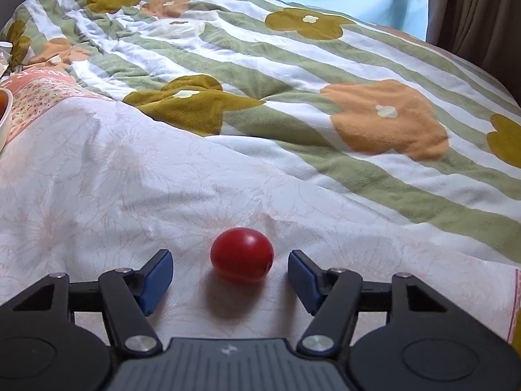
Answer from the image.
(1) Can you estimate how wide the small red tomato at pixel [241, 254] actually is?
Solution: roughly 1.3 in
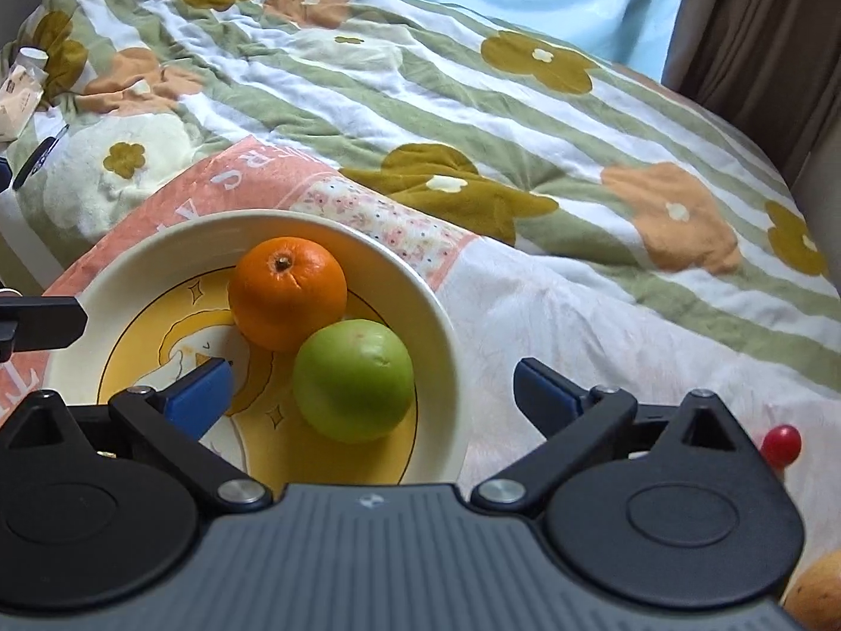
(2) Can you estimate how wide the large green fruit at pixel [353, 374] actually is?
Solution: roughly 2.0 in
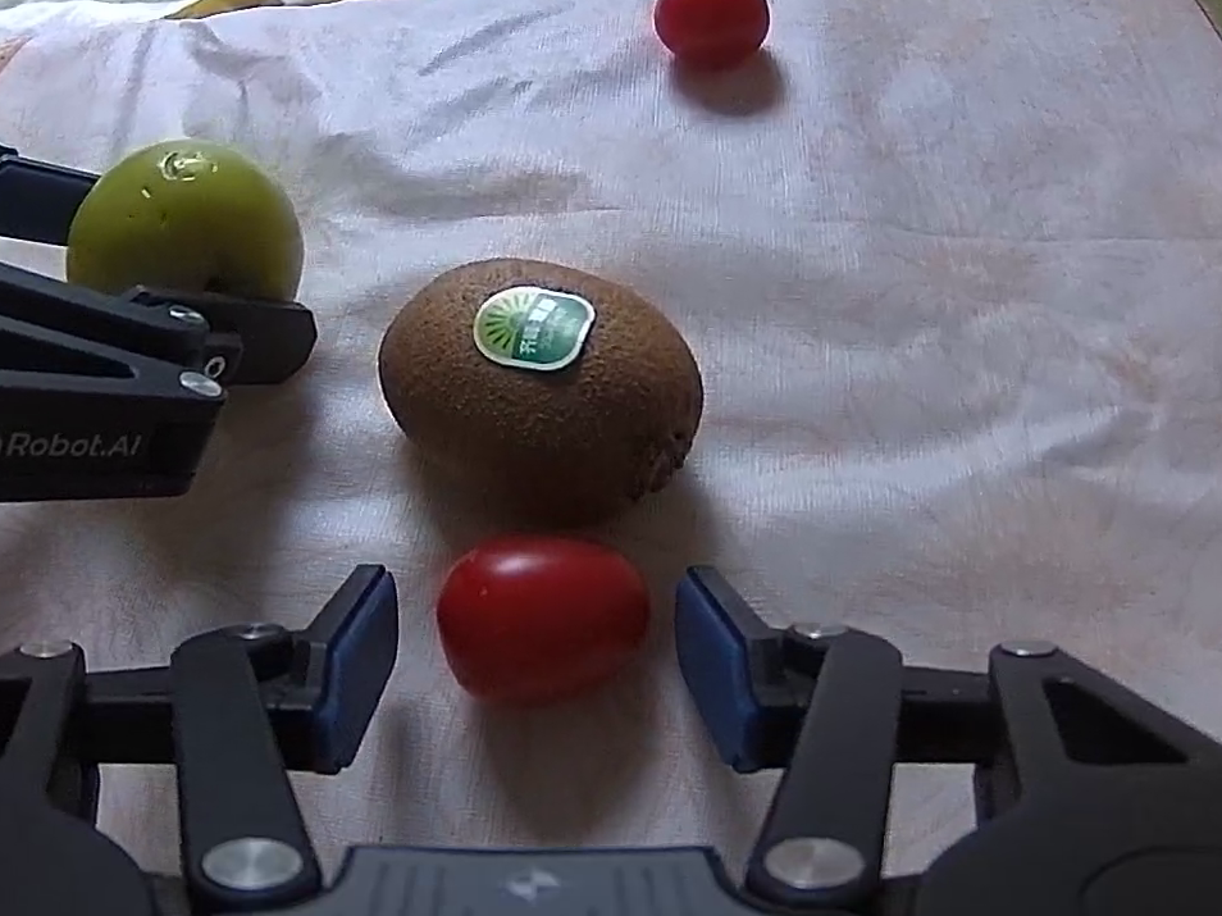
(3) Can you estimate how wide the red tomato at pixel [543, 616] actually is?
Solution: roughly 1.4 in
